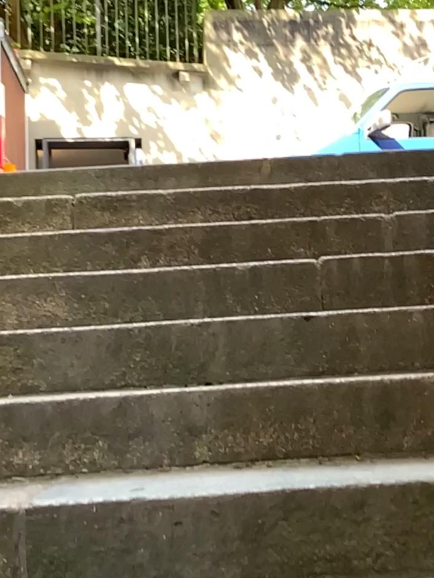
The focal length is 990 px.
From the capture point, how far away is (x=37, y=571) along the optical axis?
1.84m

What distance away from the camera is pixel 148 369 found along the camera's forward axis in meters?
2.48

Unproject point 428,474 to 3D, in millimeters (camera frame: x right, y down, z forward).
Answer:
(409, 358, 1896)

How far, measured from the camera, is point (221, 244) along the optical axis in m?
3.20

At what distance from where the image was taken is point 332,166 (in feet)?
12.6

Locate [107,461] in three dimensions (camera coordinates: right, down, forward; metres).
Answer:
(-0.23, 0.37, 2.17)

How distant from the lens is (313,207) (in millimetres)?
3412

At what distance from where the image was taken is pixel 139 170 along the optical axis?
3.92 m

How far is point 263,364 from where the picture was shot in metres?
2.49

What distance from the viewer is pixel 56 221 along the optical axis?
3.43 metres

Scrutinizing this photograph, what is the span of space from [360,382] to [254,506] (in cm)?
53

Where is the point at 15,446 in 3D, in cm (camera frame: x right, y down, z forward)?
(-44, 34, 222)

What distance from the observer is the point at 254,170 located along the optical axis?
12.7 feet
